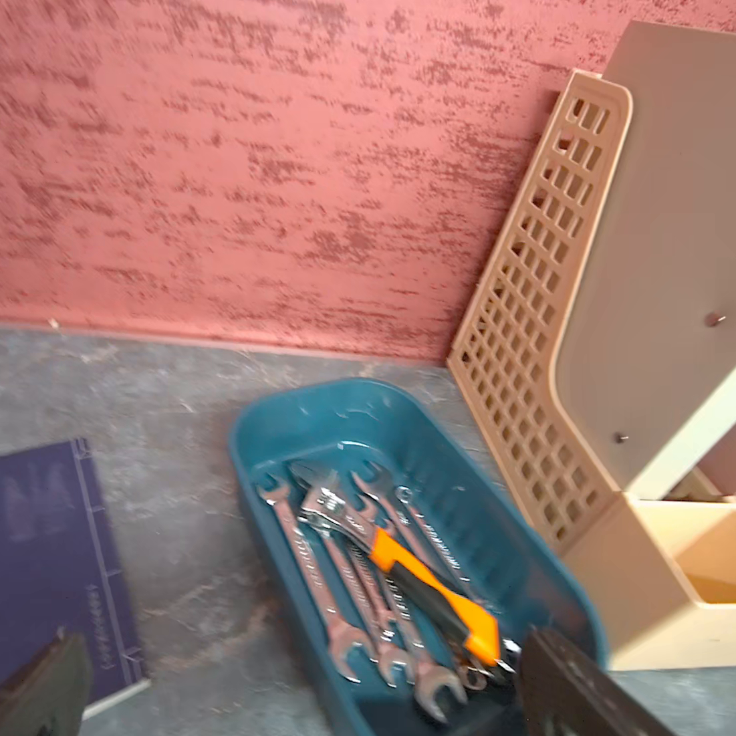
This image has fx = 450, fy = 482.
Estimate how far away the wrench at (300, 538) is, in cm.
31.0
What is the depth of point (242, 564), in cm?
31.8
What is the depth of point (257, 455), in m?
0.360
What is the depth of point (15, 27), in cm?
34.4
